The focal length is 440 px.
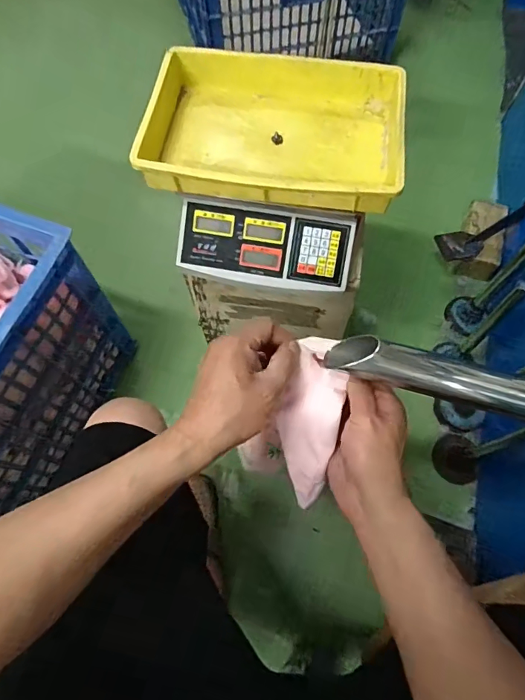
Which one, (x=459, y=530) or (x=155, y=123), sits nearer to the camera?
(x=155, y=123)

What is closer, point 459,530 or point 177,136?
point 177,136

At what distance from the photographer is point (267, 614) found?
865mm

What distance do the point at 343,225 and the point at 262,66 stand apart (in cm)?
28.1

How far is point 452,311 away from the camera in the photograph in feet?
3.473

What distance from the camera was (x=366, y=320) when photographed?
3.569 feet

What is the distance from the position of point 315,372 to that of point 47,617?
270 mm

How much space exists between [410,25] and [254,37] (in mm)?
901

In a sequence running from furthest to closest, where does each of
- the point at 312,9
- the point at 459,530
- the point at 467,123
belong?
the point at 467,123, the point at 312,9, the point at 459,530

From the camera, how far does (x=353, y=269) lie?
0.692 metres

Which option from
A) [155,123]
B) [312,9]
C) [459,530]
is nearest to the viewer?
[155,123]

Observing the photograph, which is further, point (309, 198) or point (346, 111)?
point (346, 111)

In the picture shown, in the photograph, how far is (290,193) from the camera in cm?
58.4

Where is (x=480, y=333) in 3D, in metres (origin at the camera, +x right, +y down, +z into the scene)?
(0.444, -0.034, 0.873)

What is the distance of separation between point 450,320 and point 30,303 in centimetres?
89.8

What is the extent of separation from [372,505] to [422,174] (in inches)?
72.32

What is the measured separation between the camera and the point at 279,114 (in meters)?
0.675

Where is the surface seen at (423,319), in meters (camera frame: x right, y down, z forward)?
(0.408, -0.078, 1.093)

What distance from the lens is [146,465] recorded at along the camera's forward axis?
34.4 cm

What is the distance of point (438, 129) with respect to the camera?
1787 mm

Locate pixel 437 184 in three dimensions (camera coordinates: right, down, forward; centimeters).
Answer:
(75.4, -71.0, 182.4)

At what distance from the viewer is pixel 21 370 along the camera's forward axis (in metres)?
0.735

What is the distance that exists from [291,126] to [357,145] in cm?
10.6
